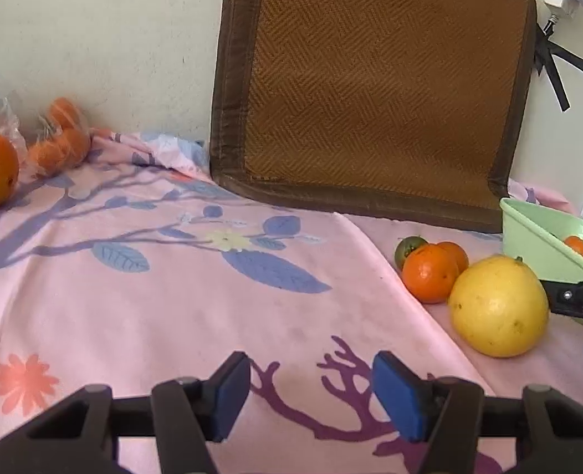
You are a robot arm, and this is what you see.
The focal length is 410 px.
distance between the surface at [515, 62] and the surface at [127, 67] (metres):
0.453
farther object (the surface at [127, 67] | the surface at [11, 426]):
surface at [127, 67]
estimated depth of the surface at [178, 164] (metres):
0.393
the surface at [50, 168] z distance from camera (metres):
0.323
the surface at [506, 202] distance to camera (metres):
0.383
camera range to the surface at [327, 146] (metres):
0.447
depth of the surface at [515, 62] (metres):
0.432
